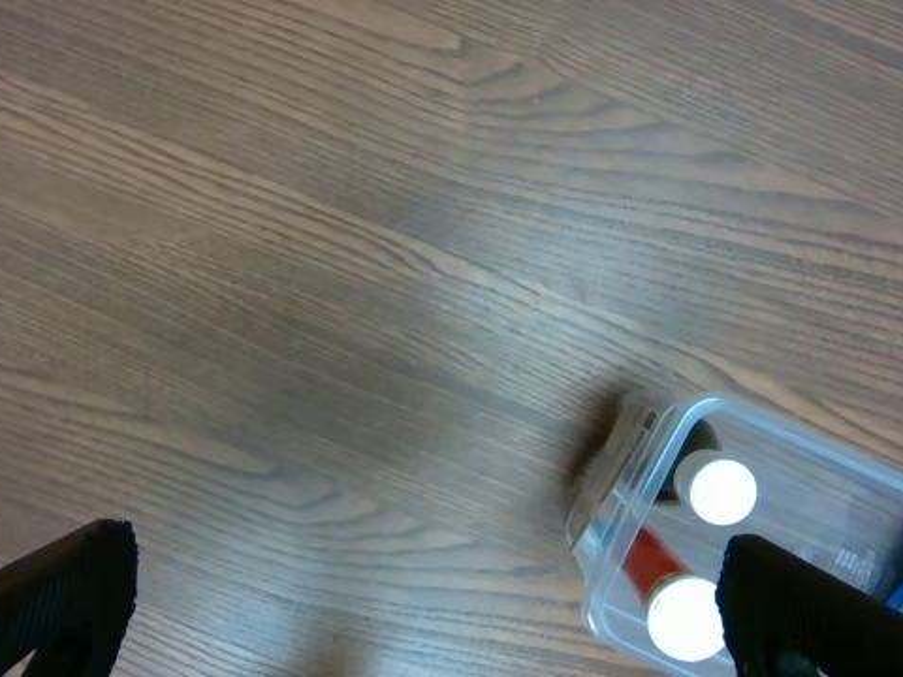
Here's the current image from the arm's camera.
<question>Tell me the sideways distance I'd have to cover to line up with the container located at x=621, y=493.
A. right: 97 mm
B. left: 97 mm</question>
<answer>A. right: 97 mm</answer>
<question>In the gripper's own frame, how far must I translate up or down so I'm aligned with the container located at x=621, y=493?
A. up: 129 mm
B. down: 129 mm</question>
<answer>B. down: 129 mm</answer>
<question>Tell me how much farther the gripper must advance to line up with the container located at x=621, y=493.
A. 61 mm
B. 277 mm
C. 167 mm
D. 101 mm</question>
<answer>C. 167 mm</answer>
